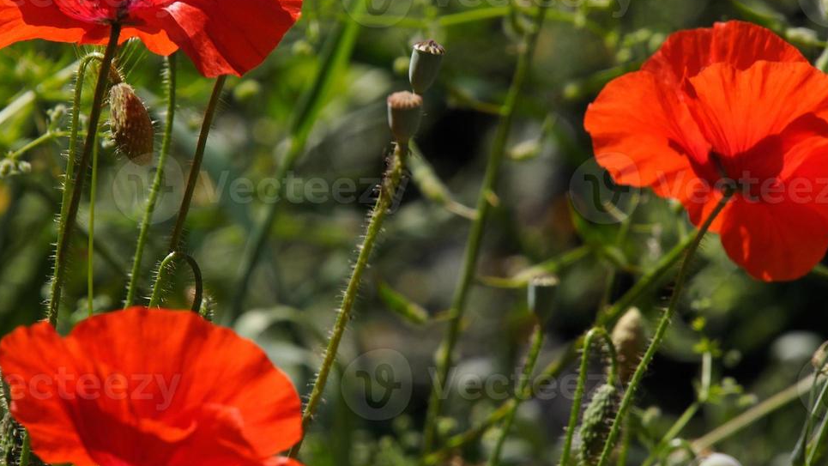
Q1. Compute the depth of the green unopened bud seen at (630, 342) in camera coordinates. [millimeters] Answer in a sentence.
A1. The distance between the lens and the green unopened bud seen at (630, 342) is 443 millimeters.

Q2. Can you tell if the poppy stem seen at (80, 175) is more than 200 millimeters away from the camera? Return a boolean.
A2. true

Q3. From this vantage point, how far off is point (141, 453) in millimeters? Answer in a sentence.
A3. The depth of point (141, 453) is 327 millimeters.

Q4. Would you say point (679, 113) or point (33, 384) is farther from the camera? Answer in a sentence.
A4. When point (679, 113) and point (33, 384) are compared by camera distance, the farther is point (679, 113).

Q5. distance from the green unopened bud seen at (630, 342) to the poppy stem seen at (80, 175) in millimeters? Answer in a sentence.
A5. The 3D distance between the green unopened bud seen at (630, 342) and the poppy stem seen at (80, 175) comes to 149 millimeters.

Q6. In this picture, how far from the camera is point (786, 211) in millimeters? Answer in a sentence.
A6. Along the camera's viewing axis, point (786, 211) is 389 millimeters out.

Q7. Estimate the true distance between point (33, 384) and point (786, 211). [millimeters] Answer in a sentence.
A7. Measured point to point, point (33, 384) and point (786, 211) are 158 millimeters apart.

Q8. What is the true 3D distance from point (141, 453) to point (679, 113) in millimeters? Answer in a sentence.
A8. Between point (141, 453) and point (679, 113), the distance is 129 millimeters.

